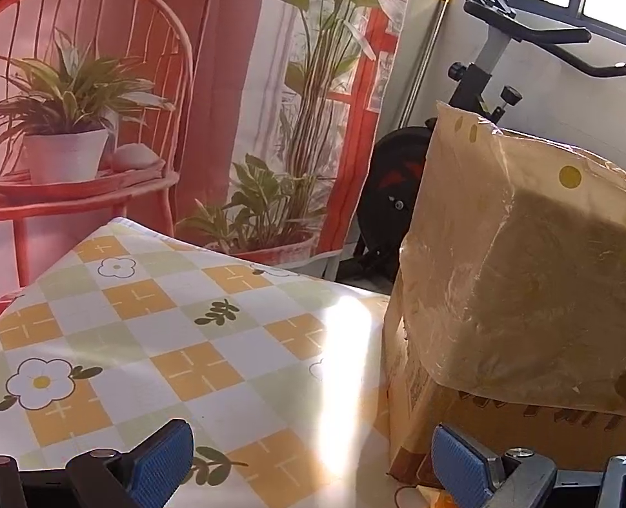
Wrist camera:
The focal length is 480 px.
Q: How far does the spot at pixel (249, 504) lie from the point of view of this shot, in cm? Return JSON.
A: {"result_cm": 26.1}
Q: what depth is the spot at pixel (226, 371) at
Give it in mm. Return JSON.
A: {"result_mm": 362}
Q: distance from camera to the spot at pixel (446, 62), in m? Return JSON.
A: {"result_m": 1.485}
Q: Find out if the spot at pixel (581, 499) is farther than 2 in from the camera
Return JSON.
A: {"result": true}
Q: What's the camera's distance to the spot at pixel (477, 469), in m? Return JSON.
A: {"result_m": 0.105}
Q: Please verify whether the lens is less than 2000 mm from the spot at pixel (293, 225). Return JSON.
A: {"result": true}
